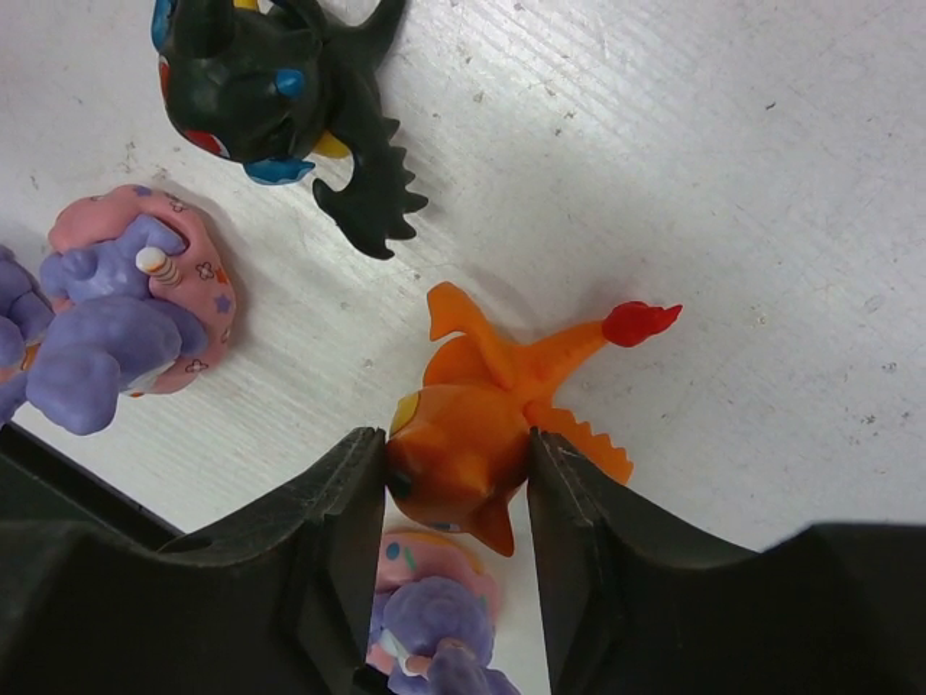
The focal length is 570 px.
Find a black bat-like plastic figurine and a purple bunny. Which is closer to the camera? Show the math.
Black bat-like plastic figurine: pixel (265, 90), depth ≈ 11.2 cm
Purple bunny: pixel (428, 623), depth ≈ 16.7 cm
Depths: 11.2 < 16.7
Closer to the camera: black bat-like plastic figurine
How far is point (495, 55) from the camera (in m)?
0.16
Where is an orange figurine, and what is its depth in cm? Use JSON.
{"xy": [460, 430], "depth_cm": 13.5}
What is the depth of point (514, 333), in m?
0.18
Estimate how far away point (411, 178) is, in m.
0.15
